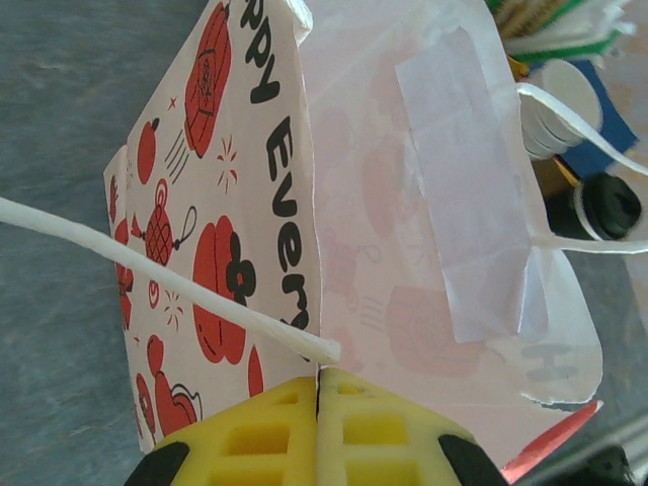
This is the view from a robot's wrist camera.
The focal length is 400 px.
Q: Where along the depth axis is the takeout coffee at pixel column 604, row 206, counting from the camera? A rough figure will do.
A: 0.47 m
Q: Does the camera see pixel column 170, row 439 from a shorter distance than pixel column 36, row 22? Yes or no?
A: yes
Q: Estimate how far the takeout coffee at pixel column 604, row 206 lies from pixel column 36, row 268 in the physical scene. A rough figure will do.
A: 0.58 m
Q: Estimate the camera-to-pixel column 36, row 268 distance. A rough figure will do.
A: 0.31 m
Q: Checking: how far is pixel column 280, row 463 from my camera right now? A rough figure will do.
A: 0.06 m
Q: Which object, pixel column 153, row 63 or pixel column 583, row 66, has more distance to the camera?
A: pixel column 583, row 66
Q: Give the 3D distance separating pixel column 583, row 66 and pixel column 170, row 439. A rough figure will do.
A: 0.79 m
